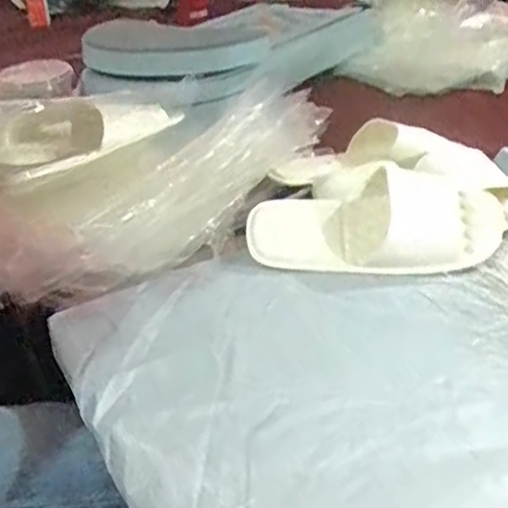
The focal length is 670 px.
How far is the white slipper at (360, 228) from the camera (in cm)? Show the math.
Edge pixels: (246, 220), (505, 220)
Real size across the view ≈ 26.6 cm
Apparent size = 505 - 246 = 259 px
Depth = focal length · real size / apparent size = 670 · 26.6 / 259 = 68.8 cm
